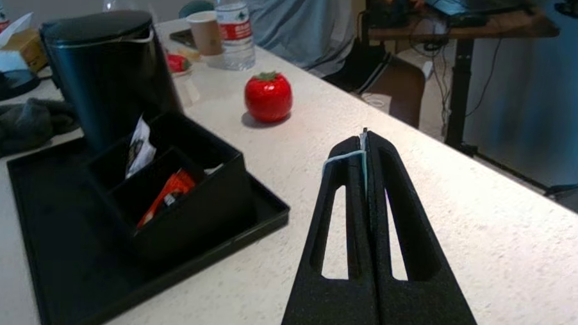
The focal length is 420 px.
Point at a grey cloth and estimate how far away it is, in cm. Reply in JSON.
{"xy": [11, 129], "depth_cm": 62.3}
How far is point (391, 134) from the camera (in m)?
0.600
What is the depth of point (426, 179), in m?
0.502
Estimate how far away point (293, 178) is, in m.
0.527
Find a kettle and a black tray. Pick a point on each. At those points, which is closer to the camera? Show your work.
Kettle: at (103, 48), depth: about 45.7 cm
Black tray: at (94, 280), depth: about 40.6 cm
Comparison: 40.6 < 45.7
Closer to the camera: black tray
